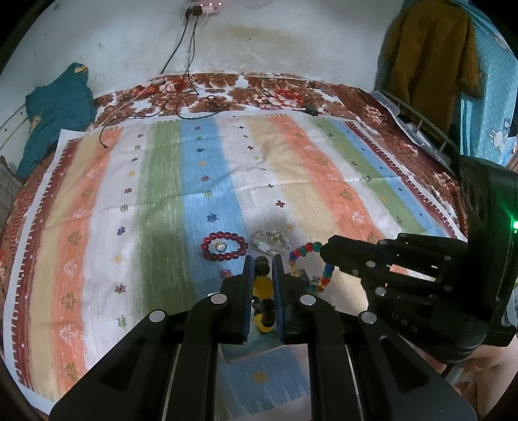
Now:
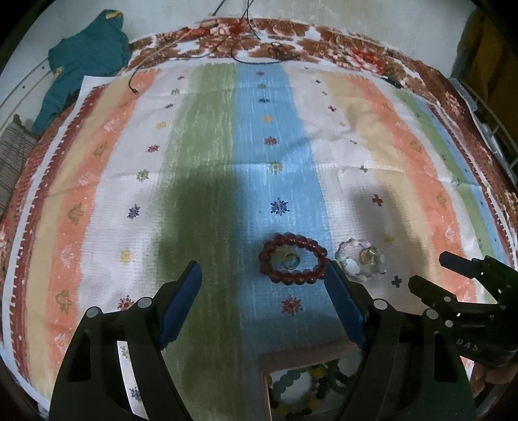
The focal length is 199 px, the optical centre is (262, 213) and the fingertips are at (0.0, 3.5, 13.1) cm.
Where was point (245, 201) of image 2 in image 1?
[190, 217]
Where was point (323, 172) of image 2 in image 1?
[240, 192]
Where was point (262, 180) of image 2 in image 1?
[200, 203]
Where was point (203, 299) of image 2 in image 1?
[170, 276]
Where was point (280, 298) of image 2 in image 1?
[217, 269]
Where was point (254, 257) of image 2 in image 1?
[199, 248]
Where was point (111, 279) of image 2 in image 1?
[108, 276]
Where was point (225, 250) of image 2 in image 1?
[181, 247]
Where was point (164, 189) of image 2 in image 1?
[140, 215]
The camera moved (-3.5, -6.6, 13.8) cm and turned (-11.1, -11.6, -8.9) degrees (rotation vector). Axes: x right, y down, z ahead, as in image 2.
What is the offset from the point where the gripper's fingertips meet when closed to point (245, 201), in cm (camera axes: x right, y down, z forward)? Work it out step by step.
Same point in image 1: (190, 217)
Lens distortion: small
With the camera's turn undone = (190, 217) rotated by (11.1, 11.6, 8.9) degrees = (235, 171)
Parallax in y = 171 - 201 = -30 px
Pixels from centre = 171 - 213 = -42 px
Depth = (focal length × move down - pixels from centre × move ahead) / parallax = (199 × (-6.6) - (-42) × 13.8) / (-30) = (-1313.4 - (-579.6)) / (-30) = -733.8 / (-30) = 24.5 cm
Right of the camera = (x - centre x) × depth / focal length = (245 - 262) × 24.5 / 199 = -2.1 cm
Down from the camera = (y - centre y) × depth / focal length = (201 - 213) × 24.5 / 199 = -1.5 cm
Offset = (right, down, depth) - fingertips = (-2.1, -1.5, 24.5) - (0.0, 3.5, 13.1) = (-2.1, -5.0, 11.4) cm
Would closing now pinch that exact spot? no
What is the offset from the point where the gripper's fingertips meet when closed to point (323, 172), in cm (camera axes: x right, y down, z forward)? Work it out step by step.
Same point in image 1: (240, 192)
Lens distortion: too large to triangulate
Depth by eye ≈ 26.7 cm
Right of the camera ≈ 8.6 cm
Down from the camera ≈ -5.9 cm
Offset = (right, down, depth) - fingertips = (8.6, -5.9, 26.7) - (0.0, 3.5, 13.1) = (8.6, -9.4, 13.6) cm
Would closing now pinch that exact spot? no
